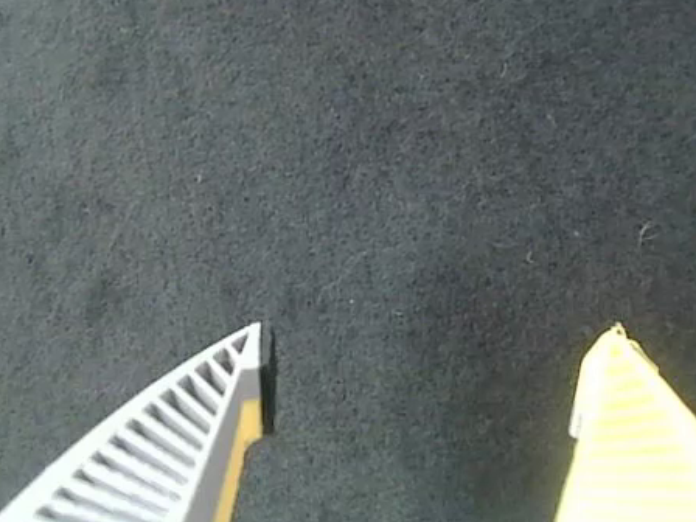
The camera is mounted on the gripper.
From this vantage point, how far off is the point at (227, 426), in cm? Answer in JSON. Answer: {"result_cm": 10.1}
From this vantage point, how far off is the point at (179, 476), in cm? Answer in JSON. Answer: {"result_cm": 9.0}
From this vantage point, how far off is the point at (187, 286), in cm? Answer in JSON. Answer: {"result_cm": 17.9}
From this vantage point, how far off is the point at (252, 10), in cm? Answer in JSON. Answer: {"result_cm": 19.0}
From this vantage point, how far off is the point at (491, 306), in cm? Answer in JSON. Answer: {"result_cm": 15.4}
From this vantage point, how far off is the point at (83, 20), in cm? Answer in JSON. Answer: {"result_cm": 21.0}
